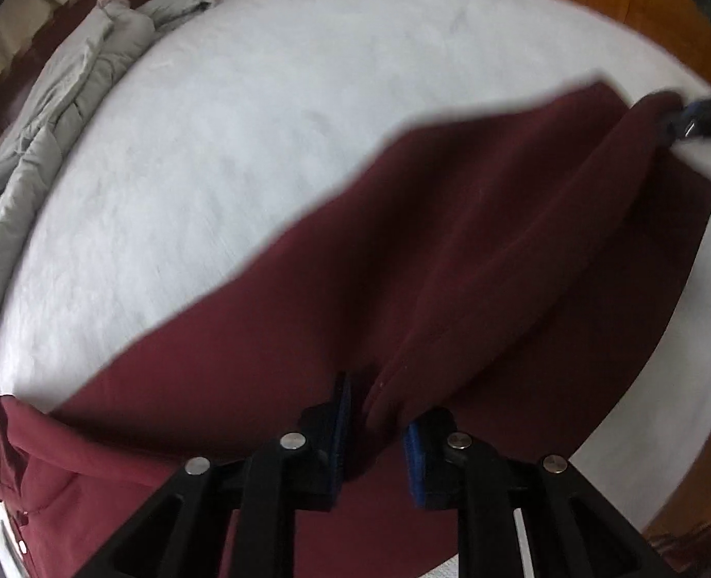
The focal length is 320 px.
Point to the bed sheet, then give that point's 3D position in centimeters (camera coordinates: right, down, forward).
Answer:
(252, 119), at (-10.1, -16.4, 26.4)

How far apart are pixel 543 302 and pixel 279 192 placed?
17.6cm

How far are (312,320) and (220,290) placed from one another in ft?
0.241

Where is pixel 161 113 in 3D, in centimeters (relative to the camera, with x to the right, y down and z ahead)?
(-30.9, -27.8, 37.5)

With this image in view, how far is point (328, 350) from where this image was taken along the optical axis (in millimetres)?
143

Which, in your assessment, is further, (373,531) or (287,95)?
(287,95)

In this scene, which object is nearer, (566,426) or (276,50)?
(566,426)

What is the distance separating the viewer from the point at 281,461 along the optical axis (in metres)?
0.069

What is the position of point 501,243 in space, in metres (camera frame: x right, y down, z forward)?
(0.067, -0.022, 0.134)

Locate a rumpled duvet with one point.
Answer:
(55,102)

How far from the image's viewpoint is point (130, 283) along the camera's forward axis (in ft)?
0.736

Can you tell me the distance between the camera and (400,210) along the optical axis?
6.40 inches

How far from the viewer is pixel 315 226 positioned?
0.570ft

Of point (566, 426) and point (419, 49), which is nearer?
point (566, 426)

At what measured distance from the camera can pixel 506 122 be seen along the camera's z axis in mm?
169

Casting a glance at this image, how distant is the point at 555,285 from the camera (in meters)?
0.117

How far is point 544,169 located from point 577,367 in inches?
4.06

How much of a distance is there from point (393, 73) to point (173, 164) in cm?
24.0

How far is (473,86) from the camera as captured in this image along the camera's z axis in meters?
0.204
